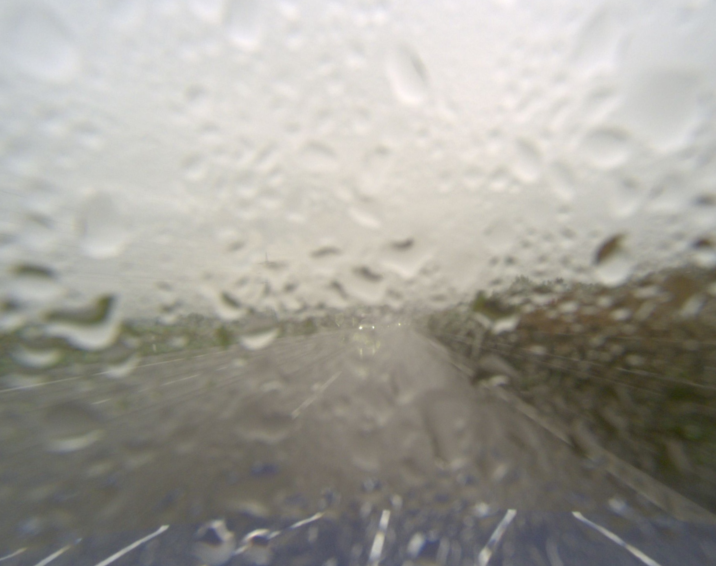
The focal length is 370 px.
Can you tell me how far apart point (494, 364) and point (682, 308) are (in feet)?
20.0

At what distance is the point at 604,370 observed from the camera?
6672mm

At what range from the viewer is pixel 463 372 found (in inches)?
433

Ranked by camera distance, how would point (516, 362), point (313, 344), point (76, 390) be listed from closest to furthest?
point (516, 362) < point (76, 390) < point (313, 344)

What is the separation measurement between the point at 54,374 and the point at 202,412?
449 inches

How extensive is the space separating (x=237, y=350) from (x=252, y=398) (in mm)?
16902

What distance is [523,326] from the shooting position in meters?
12.9

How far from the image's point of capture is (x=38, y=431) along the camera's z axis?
20.6ft

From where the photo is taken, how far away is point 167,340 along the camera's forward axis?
94.4 feet

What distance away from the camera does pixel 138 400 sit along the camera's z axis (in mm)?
8438

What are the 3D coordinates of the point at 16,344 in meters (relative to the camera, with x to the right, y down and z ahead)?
(-15.74, 3.00, 18.31)

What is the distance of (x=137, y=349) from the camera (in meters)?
24.1

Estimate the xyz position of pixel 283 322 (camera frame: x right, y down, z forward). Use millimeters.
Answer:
(-11384, 6466, 58439)

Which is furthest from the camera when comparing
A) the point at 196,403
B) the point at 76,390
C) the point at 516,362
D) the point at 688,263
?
the point at 688,263

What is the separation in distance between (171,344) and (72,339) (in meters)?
6.87

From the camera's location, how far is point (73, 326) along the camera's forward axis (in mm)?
25470

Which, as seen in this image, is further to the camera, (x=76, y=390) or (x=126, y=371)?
(x=126, y=371)

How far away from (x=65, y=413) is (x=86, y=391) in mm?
3095

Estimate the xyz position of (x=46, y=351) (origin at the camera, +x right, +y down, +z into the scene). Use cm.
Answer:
(-1511, 347, 1914)

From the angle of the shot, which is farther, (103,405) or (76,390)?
(76,390)

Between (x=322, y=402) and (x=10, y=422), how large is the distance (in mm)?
5655

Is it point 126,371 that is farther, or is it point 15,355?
point 15,355

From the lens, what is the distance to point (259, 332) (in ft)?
152
